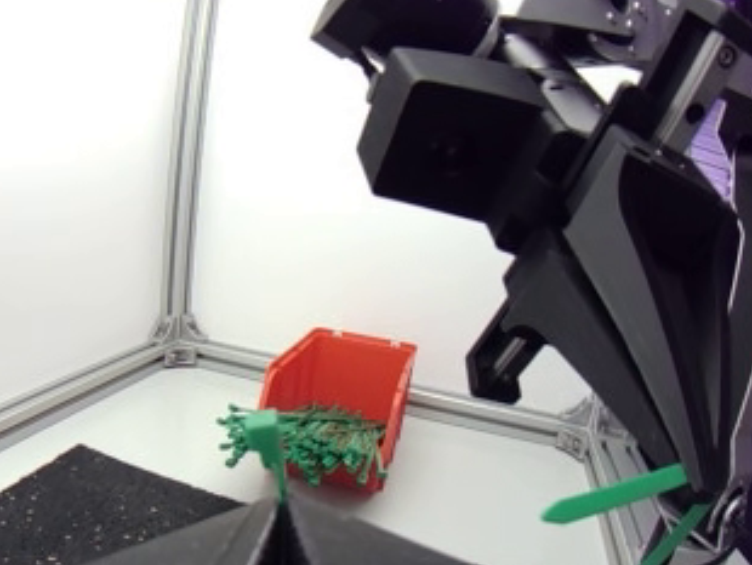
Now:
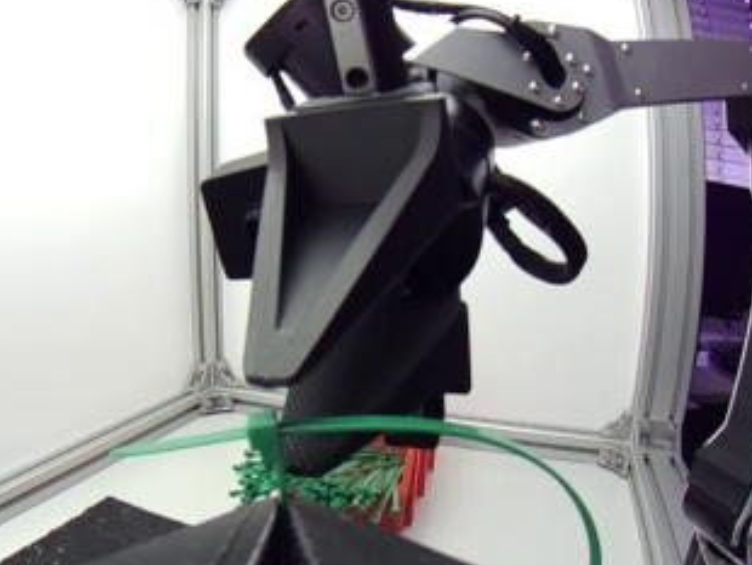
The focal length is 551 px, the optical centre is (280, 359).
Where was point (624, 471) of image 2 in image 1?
[581, 455]
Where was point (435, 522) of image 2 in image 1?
[403, 487]
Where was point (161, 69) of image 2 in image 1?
[162, 17]
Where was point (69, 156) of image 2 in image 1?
[64, 94]
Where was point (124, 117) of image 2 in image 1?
[122, 61]
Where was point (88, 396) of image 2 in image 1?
[59, 341]
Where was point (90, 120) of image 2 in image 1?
[89, 60]
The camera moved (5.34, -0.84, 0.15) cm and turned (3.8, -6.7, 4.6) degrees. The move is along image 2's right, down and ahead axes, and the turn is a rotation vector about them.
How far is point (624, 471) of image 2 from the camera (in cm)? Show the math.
Same point in image 1: (581, 455)
Lens distortion: too large to triangulate
Depth by eye ≈ 63.7 cm
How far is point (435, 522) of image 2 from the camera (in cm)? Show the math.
Same point in image 1: (403, 487)
Lens distortion: too large to triangulate
Depth by eye ≈ 57.7 cm
